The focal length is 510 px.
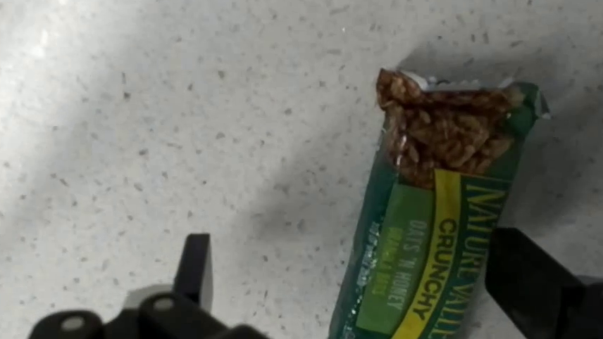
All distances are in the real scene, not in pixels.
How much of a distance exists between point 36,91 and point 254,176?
80 millimetres

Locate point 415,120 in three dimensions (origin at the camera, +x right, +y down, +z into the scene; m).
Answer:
(0.033, -0.014, 0.156)

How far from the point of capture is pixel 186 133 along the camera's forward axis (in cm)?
17.7

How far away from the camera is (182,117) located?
17.5 centimetres

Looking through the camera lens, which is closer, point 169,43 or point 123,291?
point 169,43

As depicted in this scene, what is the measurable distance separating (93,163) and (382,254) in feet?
0.344

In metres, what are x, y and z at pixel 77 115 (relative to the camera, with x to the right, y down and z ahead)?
(-0.078, -0.019, 0.173)

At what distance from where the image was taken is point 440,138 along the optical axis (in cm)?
15.7

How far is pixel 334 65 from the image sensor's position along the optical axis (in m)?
0.173

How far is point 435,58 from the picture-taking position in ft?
0.573

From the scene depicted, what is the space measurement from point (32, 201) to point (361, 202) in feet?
0.393

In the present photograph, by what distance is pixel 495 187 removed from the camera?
162 mm

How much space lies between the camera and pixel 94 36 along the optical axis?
167 mm

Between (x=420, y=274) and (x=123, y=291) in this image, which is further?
(x=123, y=291)

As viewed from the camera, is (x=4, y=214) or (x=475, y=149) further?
(x=4, y=214)

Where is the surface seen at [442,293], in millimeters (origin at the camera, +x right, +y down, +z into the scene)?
(45, 41, 170)

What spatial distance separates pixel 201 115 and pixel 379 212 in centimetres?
6.8

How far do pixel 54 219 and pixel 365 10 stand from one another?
0.433 feet

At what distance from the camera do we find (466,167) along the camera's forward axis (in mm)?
160

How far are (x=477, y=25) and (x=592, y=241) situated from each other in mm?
89

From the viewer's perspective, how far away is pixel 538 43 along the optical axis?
0.175 meters
